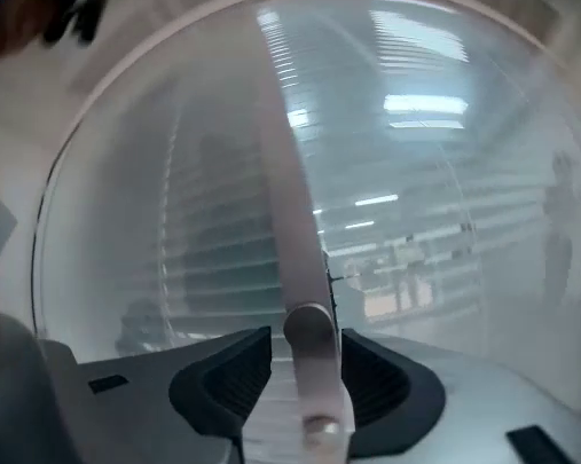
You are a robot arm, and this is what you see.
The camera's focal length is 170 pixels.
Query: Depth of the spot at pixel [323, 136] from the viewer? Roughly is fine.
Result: 147 millimetres
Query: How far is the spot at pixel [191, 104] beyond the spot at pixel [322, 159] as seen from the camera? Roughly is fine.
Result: 71 millimetres
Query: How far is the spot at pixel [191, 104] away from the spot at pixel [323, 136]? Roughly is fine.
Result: 222 millimetres
